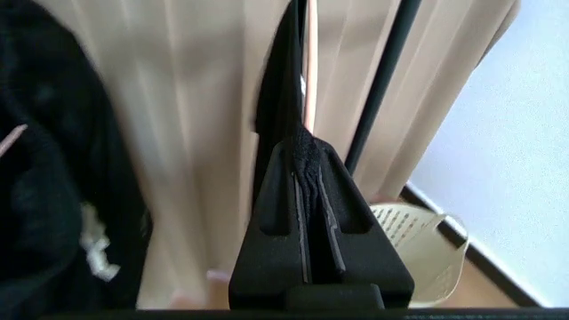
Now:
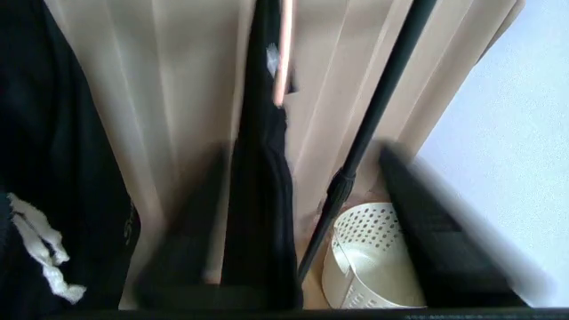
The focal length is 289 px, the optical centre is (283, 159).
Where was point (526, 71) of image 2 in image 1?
[522, 77]
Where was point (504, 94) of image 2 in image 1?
[502, 99]
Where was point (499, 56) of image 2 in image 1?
[495, 63]
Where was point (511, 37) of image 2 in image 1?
[506, 45]
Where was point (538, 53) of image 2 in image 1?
[532, 60]
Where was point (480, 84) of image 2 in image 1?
[478, 90]
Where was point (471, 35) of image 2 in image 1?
[467, 43]
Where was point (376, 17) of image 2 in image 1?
[371, 34]
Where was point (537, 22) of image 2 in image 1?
[530, 30]
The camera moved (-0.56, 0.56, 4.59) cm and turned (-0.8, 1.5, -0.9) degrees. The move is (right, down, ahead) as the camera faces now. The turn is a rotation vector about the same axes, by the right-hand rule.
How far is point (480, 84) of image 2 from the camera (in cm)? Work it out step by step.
Same point in image 1: (478, 90)
Lens distortion: small
With the camera's turn undone = (478, 90) rotated by (0.8, -1.5, 0.9) degrees = (469, 90)
Disparity in x = 469 − 480 = -11 px
Pixels from centre = 469 − 283 = 186 px
Depth = (focal length × move right − pixels from centre × move ahead) / disparity = (289 × (-0.56) − 186 × 4.59) / (-11) = (-161.84 − 853.74) / (-11) = -1015.58 / (-11) = 92.3 cm
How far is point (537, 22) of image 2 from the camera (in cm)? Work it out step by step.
Same point in image 1: (530, 30)
Lens distortion: small
With the camera's turn undone = (530, 30) rotated by (0.8, -1.5, 0.9) degrees = (521, 32)
Disparity in x = 521 − 537 = -16 px
Pixels from centre = 521 − 283 = 238 px
Depth = (focal length × move right − pixels from centre × move ahead) / disparity = (289 × (-0.56) − 238 × 4.59) / (-16) = (-161.84 − 1092.42) / (-16) = -1254.26 / (-16) = 78.4 cm
